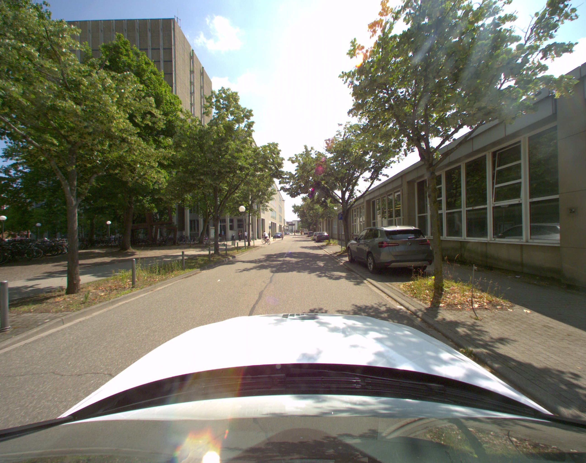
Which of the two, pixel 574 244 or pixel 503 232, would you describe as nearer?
pixel 574 244

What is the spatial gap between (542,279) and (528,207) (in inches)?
78.4

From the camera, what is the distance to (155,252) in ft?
53.8

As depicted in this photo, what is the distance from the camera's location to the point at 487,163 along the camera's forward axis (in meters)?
7.60

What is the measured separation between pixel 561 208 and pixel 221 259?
13.0 meters

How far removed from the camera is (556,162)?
514cm

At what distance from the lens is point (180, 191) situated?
48.5 ft

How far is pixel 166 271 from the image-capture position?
8.42 metres

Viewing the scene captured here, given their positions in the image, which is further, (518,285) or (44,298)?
(518,285)

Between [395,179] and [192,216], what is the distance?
150ft

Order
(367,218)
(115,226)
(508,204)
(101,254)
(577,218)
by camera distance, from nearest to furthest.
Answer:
(577,218)
(508,204)
(101,254)
(367,218)
(115,226)

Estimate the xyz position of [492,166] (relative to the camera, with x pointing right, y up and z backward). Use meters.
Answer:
(6.73, 2.18, -7.55)

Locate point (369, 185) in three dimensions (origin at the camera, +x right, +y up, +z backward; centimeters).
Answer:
(417, 256, -1257)

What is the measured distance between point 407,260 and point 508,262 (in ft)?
10.1

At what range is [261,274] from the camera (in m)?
8.08

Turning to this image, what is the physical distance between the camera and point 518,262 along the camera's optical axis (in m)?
6.50

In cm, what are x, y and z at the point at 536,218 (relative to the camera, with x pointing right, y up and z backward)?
(668, 33, -612)

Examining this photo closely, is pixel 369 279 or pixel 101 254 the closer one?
pixel 369 279

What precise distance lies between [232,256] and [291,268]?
20.1ft

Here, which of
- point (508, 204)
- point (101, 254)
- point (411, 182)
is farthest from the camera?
point (101, 254)

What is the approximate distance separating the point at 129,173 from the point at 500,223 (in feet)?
40.9

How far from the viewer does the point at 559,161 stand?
5.12m

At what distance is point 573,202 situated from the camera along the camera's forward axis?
4.90 m
